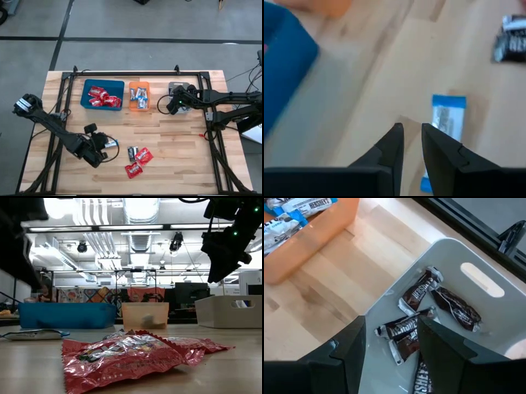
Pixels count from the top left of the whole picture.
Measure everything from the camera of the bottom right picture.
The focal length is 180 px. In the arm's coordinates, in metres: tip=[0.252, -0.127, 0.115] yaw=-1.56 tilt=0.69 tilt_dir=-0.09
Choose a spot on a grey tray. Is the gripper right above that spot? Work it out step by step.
Grey tray: pixel (511, 315)
Spot straight below the gripper: (380, 340)
Offset right in the picture ≈ 0.146 m
Offset up in the picture ≈ 0.024 m
Picture right, in the arm's axes = (cos(yaw), sin(yaw)) = (cos(-1.56), sin(-1.56)) = (0.011, -1.000)
Picture up, in the arm's axes = (-sin(yaw), cos(yaw)) = (1.000, 0.011)
Move = offset right × picture right + offset up × picture up = 0.146 × (0.011, -1.000) + 0.024 × (1.000, 0.011) = (0.026, -0.146) m
Target = tip + move = (0.252, -0.127) + (0.026, -0.146) = (0.278, -0.273) m
Distance to move = √(0.026² + (-0.146)²) = 0.148 m
Lined up (within 0.02 m)? 0.148 ≥ 0.02, so no
